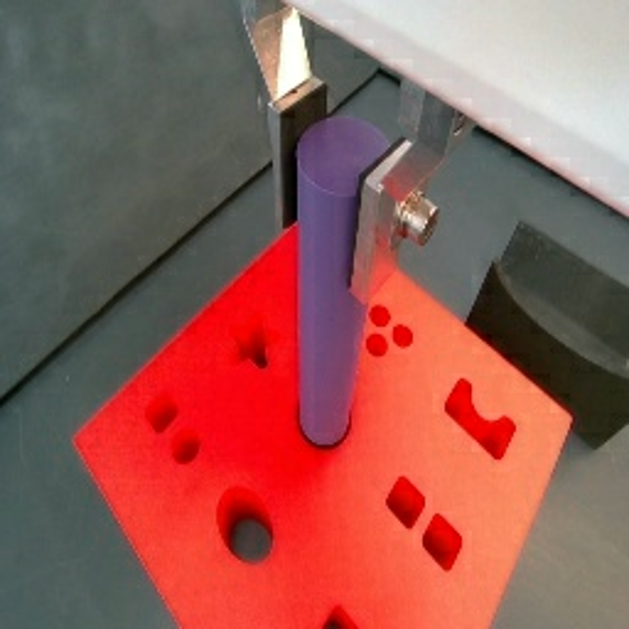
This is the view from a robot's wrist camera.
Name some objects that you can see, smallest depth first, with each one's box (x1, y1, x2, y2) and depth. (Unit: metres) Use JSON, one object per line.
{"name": "red board with holes", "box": [76, 229, 570, 629], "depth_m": 0.220}
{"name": "black curved block", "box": [467, 224, 629, 447], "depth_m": 0.340}

